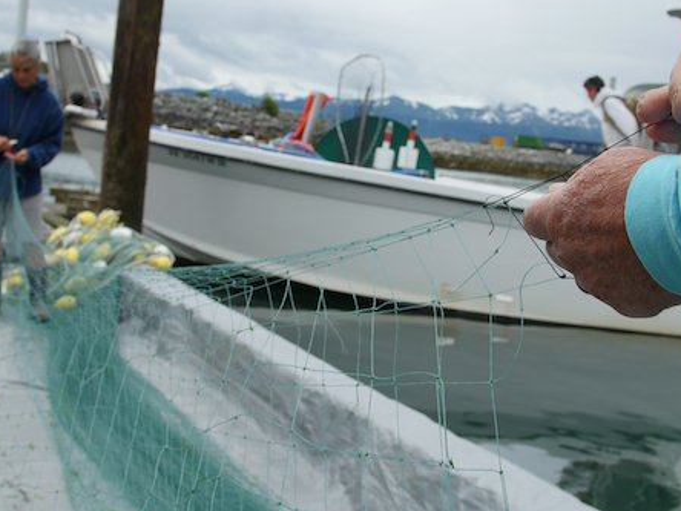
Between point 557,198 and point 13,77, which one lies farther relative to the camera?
point 13,77

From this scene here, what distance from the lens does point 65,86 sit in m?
10.6

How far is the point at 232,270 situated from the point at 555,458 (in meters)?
2.00

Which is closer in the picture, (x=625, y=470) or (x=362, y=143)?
(x=625, y=470)

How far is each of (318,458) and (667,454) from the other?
7.03 ft

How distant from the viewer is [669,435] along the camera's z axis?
3896 mm

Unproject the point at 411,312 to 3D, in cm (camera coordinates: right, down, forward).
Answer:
(65, 52, 626)

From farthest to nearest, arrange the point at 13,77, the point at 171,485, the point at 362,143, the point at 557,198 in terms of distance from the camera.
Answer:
the point at 362,143 > the point at 13,77 > the point at 171,485 > the point at 557,198

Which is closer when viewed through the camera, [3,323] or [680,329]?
[3,323]

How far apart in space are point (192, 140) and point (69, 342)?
4.20m

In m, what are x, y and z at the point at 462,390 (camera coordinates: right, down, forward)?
(0.76, 0.84, 4.30)

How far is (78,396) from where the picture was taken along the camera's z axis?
260 cm

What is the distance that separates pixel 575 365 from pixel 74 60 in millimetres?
8753

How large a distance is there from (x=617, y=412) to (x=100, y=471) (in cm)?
317

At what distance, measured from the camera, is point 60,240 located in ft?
13.3

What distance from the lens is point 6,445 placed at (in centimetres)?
250

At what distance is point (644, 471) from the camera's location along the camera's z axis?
3394mm

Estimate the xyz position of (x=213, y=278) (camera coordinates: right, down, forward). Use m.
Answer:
(-0.46, 0.08, 2.47)

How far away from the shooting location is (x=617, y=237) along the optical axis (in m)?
0.86

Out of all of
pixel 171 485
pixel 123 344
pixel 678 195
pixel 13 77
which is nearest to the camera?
pixel 678 195

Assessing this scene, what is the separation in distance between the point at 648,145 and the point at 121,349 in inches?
167

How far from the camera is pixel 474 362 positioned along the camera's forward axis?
4969mm

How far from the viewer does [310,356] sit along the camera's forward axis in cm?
286
